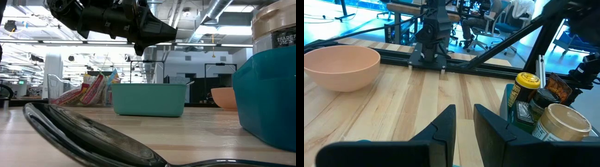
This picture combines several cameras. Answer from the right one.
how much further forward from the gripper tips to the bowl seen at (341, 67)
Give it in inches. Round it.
11 inches
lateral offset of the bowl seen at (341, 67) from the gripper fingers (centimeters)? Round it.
30 centimeters left
